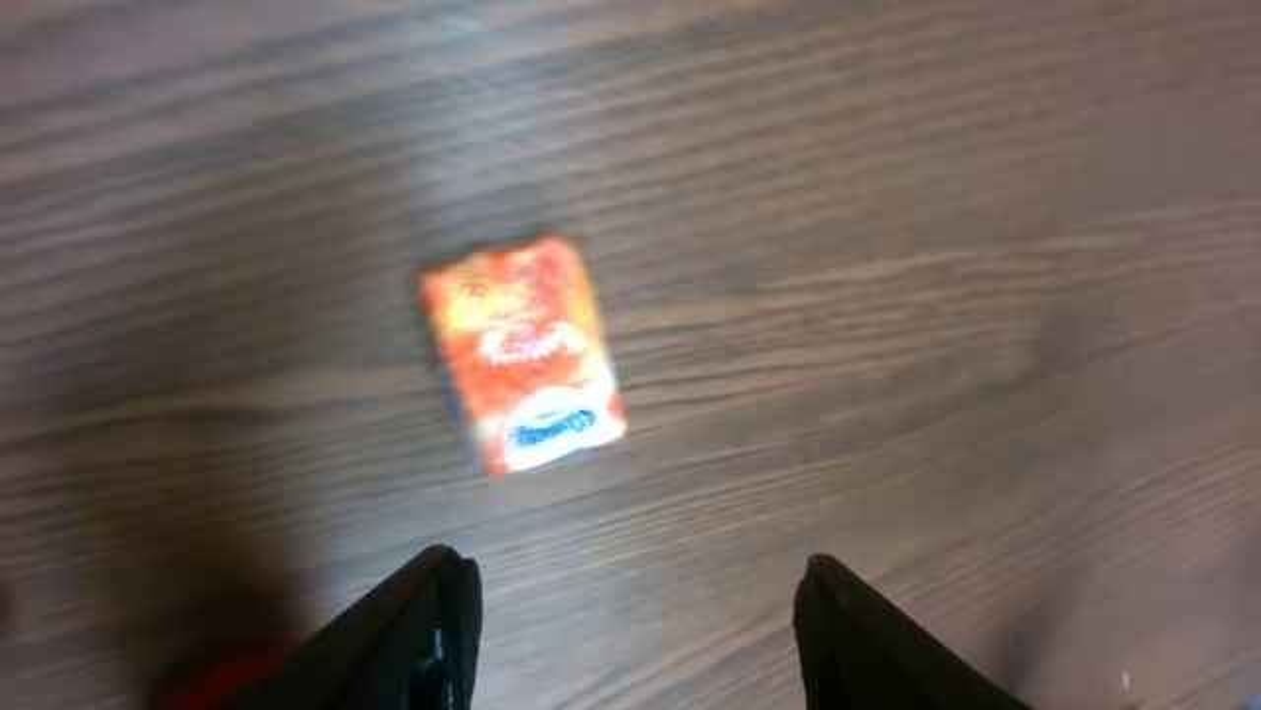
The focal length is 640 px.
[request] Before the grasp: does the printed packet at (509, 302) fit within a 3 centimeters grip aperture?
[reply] no
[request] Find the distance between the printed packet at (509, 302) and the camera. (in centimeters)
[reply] 20.3
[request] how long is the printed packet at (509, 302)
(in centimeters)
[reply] 7.3
